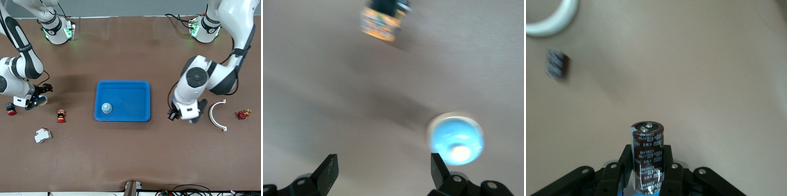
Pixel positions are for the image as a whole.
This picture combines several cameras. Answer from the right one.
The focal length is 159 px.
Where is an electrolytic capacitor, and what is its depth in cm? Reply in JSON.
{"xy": [647, 151], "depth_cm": 12.9}
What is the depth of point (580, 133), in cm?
33.1
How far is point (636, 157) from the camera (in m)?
0.133
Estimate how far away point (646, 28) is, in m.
0.315
